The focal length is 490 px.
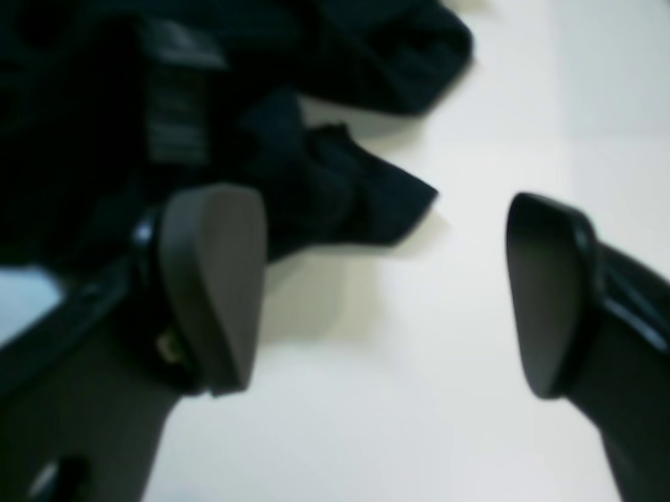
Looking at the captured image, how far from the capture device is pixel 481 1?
1.108 feet

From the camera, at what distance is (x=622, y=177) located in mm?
305

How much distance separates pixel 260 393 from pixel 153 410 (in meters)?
0.129

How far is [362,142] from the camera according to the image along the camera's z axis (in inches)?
10.63

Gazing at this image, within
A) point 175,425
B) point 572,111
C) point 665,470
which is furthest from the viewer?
point 572,111

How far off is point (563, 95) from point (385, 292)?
0.651 feet

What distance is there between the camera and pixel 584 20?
0.357 metres

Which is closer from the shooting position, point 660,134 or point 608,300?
point 608,300

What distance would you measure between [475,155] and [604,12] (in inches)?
7.86

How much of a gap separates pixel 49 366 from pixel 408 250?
0.202 metres

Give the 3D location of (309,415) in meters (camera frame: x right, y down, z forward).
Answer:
(-0.011, 0.071, 0.212)

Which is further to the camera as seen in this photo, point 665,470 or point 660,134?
point 660,134

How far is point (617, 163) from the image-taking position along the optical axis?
309 millimetres

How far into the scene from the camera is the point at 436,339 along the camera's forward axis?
0.237 meters

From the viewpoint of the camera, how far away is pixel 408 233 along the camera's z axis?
0.826 ft

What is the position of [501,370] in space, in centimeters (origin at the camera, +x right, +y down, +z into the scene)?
(8.4, 6.0, 23.8)

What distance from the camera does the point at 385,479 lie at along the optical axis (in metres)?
0.208

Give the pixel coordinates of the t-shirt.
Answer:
(36, 74)
